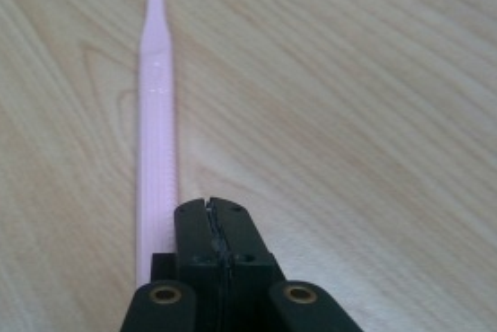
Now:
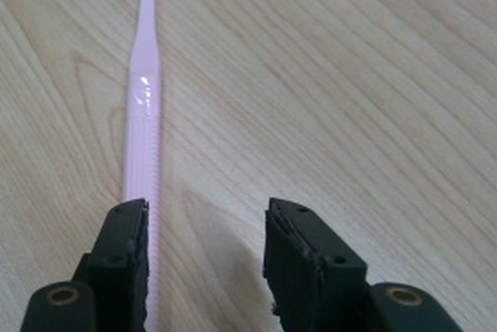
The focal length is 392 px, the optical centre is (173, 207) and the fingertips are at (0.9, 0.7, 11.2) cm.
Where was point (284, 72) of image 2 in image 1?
[298, 51]
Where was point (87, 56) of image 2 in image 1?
[95, 44]
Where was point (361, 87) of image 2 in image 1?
[381, 61]
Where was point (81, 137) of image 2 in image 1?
[89, 119]
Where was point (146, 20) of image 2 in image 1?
[155, 9]
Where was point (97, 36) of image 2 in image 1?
[106, 26]
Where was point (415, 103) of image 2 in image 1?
[440, 74]
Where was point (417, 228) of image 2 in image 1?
[457, 199]
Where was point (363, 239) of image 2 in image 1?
[397, 212]
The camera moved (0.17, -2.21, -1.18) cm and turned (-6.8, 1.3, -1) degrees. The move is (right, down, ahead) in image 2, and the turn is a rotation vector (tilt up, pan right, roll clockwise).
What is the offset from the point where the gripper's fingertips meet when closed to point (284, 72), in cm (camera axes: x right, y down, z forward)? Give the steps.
Same point in image 1: (298, 51)
Lens distortion: small
Corrected for the turn = (298, 51) rotated by (6.8, -1.3, 1) degrees = (298, -2)
Disparity in y = -2 - 72 = -74 px
Pixels from centre = -2 - 207 = -209 px
Depth = (focal length * move down - pixels from centre * move ahead) / disparity = (392 * (-2.21) - (-209) * (-1.18)) / (-74) = (-866.32 - 246.62) / (-74) = -1112.94 / (-74) = 15.0 cm
Right of the camera = (x - centre x) * depth / focal length = (284 - 173) * 15.0 / 392 = 4.2 cm
Down from the camera = (y - centre y) * depth / focal length = (72 - 207) * 15.0 / 392 = -5.2 cm
Offset = (right, down, depth) - fingertips = (4.2, -5.2, 15.0) - (0.9, 0.7, 11.2) = (3.3, -5.9, 3.8) cm
If I closed now, would that point be between the fingertips? no
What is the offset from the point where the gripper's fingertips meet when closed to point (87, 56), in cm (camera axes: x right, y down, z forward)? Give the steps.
Same point in image 1: (95, 44)
Lens distortion: small
Corrected for the turn = (95, 44) rotated by (6.8, -1.3, 1) degrees = (84, -16)
Disparity in y = -16 - 56 = -72 px
Pixels from centre = -16 - 207 = -223 px
Depth = (focal length * move down - pixels from centre * move ahead) / disparity = (392 * (-2.21) - (-223) * (-1.18)) / (-72) = (-866.32 - 263.14) / (-72) = -1129.46 / (-72) = 15.7 cm
Right of the camera = (x - centre x) * depth / focal length = (87 - 173) * 15.7 / 392 = -3.4 cm
Down from the camera = (y - centre y) * depth / focal length = (56 - 207) * 15.7 / 392 = -6.0 cm
Offset = (right, down, depth) - fingertips = (-3.4, -6.0, 15.7) - (0.9, 0.7, 11.2) = (-4.3, -6.7, 4.5) cm
If I closed now, would that point be between the fingertips? no
